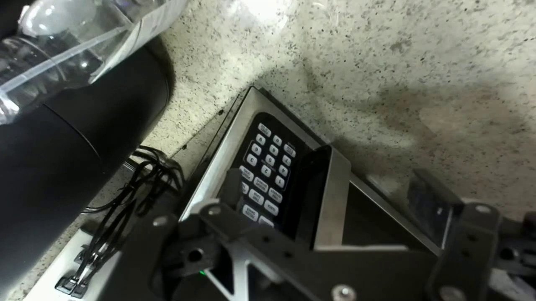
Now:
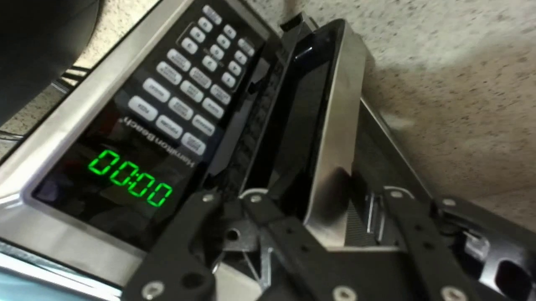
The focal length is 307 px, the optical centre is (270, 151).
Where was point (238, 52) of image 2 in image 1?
[284, 156]
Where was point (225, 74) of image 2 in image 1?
[277, 177]
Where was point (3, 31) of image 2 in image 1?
[110, 146]
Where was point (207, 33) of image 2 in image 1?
[262, 146]
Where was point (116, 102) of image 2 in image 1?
hidden
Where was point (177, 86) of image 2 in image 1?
[246, 194]
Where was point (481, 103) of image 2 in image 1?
[484, 182]
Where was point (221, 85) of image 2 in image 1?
[274, 187]
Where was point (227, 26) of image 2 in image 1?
[275, 137]
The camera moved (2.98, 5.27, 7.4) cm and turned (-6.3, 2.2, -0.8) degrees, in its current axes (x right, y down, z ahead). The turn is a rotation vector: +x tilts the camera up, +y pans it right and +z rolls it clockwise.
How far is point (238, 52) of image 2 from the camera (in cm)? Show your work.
Same point in image 1: (284, 156)
Lens distortion: small
Corrected for the turn = (284, 156) rotated by (6.3, -2.2, 0.8) degrees = (272, 122)
Disparity in y = 122 − 52 = 70 px
Pixels from centre = 122 − 151 = -29 px
Depth = (focal length × move down − pixels from centre × move ahead) ÷ disparity = (307 × 5.27 − (-29) × 7.4) ÷ 70 = (1617.89 − (-214.6)) ÷ 70 = 1832.49 ÷ 70 = 26.2 cm
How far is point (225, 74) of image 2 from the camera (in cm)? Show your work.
Same point in image 1: (277, 177)
Lens distortion: small
Corrected for the turn = (277, 177) rotated by (6.3, -2.2, 0.8) degrees = (265, 143)
Disparity in y = 143 − 74 = 69 px
Pixels from centre = 143 − 151 = -8 px
Depth = (focal length × move down − pixels from centre × move ahead) ÷ disparity = (307 × 5.27 − (-8) × 7.4) ÷ 69 = (1617.89 − (-59.2)) ÷ 69 = 1677.09 ÷ 69 = 24.3 cm
